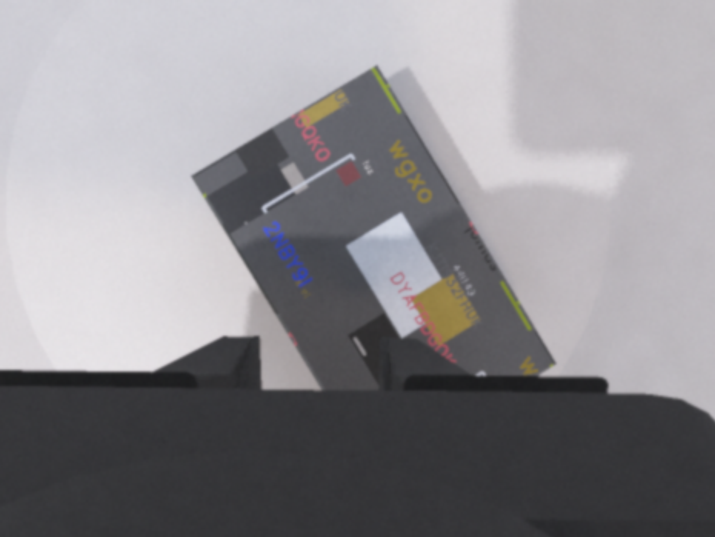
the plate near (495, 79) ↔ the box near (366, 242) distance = 6.0 cm
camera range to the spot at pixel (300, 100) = 17.6 cm
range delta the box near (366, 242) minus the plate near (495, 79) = -2.5 cm
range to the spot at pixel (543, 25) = 17.8 cm
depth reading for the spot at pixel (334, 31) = 17.6 cm
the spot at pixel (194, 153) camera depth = 17.5 cm
